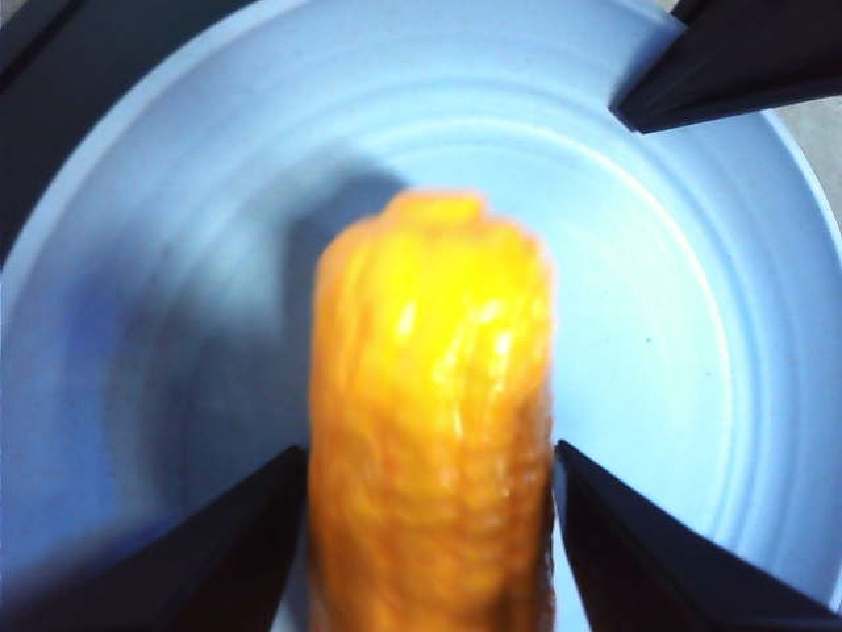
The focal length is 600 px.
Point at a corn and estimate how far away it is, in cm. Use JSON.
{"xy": [428, 436], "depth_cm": 10.2}
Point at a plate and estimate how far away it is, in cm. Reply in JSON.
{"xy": [684, 331], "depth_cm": 17.5}
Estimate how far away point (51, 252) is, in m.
0.106
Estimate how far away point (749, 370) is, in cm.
17.9
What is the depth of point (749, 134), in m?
0.161
